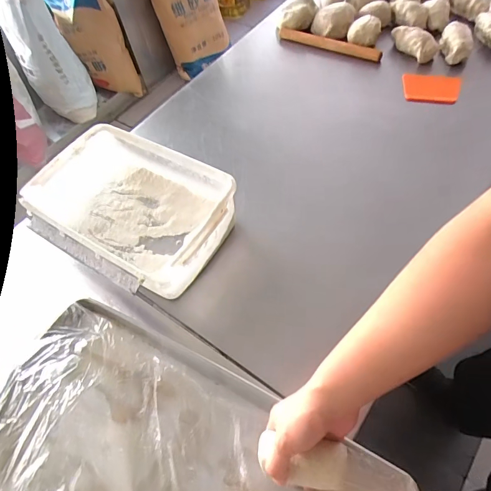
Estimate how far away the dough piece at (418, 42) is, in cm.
97.1
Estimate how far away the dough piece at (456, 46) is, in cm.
95.0
